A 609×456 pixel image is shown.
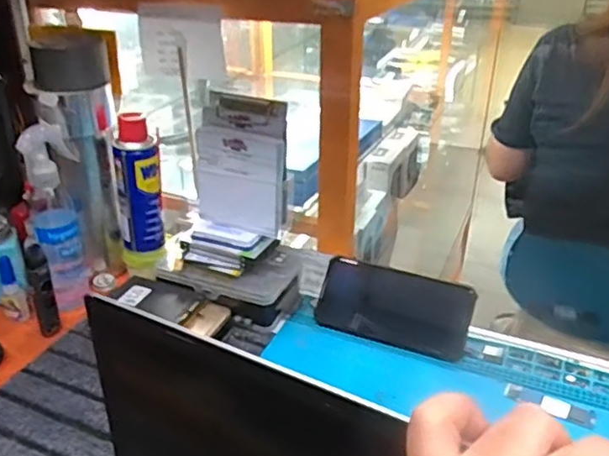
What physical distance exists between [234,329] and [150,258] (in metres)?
0.152

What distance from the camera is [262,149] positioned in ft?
2.114

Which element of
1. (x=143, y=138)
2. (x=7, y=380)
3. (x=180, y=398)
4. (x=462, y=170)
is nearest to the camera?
(x=180, y=398)

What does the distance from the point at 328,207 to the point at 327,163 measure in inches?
2.07

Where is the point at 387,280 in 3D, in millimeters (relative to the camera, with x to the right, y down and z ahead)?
(90, 58, 670)

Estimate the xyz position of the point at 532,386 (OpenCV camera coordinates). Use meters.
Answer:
(0.223, 0.155, 0.609)

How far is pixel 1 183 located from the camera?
80.8 centimetres

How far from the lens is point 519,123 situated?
3.696ft

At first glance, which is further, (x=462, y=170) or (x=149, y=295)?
(x=462, y=170)

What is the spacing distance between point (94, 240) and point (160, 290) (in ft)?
0.470

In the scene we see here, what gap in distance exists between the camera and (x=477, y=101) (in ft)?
5.946

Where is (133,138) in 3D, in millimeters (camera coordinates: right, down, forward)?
(-196, -102, 691)

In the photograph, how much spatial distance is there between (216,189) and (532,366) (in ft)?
1.265

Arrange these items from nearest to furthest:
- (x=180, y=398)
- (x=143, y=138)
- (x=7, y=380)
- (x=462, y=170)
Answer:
(x=180, y=398), (x=7, y=380), (x=143, y=138), (x=462, y=170)

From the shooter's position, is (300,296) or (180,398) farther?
(300,296)

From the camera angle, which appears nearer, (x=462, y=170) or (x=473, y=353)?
(x=473, y=353)

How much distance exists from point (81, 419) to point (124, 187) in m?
0.266

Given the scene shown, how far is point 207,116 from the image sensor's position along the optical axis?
0.677 meters

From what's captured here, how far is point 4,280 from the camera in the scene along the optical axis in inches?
27.46

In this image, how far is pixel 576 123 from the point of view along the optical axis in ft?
3.272

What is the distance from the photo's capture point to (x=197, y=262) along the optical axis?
69.6 cm

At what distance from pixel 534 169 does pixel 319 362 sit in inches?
27.77

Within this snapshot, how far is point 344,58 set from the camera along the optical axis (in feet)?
2.040
